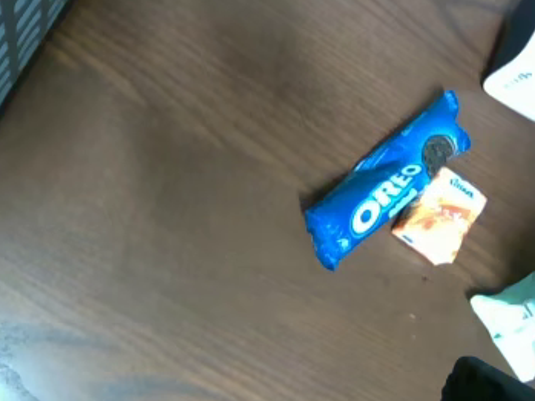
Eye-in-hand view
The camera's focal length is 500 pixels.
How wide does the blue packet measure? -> 5.4cm
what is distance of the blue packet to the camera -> 41.4cm
